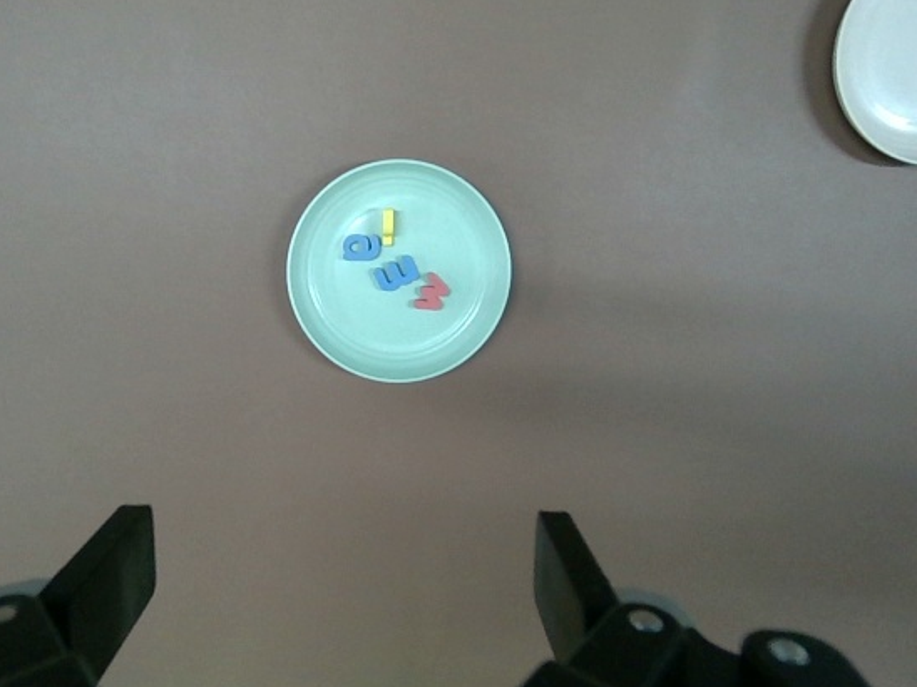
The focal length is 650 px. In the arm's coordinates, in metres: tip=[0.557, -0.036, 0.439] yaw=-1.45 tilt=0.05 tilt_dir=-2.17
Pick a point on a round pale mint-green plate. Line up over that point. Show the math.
Round pale mint-green plate: at (372, 331)
Spot straight below the gripper: (359, 309)
Gap right in the image ≈ 0.012 m
Gap up in the image ≈ -0.023 m
Image right, in the arm's axes = (cos(yaw), sin(yaw)) = (cos(-1.45), sin(-1.45)) = (0.121, -0.993)
Image up, in the arm's axes = (-sin(yaw), cos(yaw)) = (0.993, 0.121)
Move = gap right × image right + gap up × image up = 0.012 × (0.121, -0.993) + (-0.023) × (0.993, 0.121) = (-0.021, -0.015) m
Target = tip + move = (0.557, -0.036) + (-0.021, -0.015) = (0.536, -0.051) m
Length of the move = √((-0.021)² + (-0.015)²) = 0.026 m
Lined up before the move (within 0.02 m)? 0.026 ≥ 0.02, so no
